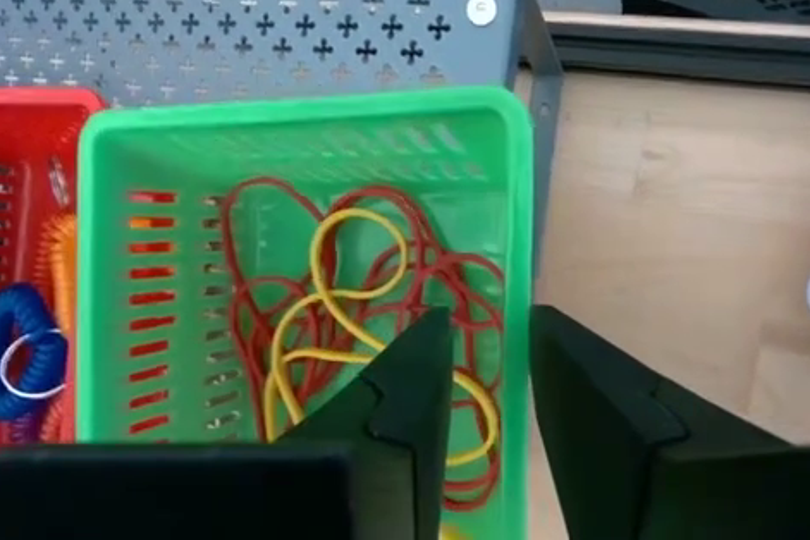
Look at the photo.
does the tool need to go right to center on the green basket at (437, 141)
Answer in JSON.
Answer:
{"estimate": false}
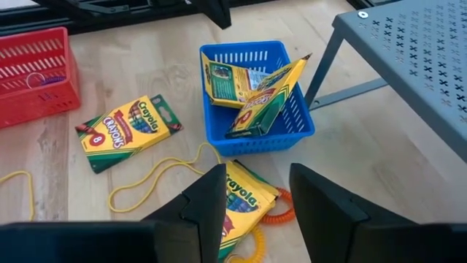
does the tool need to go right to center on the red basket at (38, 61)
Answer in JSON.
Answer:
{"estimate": false}
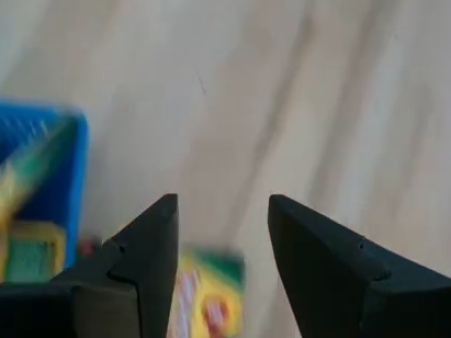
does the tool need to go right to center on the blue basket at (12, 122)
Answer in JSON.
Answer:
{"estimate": false}
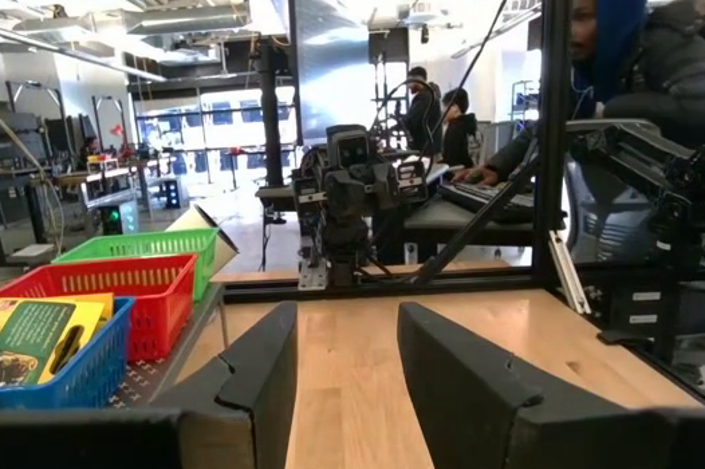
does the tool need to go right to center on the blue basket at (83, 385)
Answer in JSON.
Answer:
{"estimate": false}
